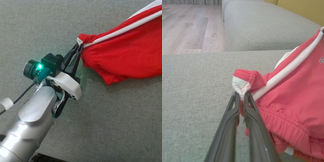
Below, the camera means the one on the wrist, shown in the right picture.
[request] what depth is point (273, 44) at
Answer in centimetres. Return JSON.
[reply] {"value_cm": 46.7}
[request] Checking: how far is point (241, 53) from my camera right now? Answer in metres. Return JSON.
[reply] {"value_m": 0.295}
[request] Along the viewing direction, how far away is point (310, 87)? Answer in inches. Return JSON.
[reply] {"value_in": 6.2}
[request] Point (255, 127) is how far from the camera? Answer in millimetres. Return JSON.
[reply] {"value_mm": 66}
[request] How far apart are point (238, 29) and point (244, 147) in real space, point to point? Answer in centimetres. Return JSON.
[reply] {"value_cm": 58.2}
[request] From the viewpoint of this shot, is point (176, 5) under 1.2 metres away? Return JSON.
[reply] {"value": false}
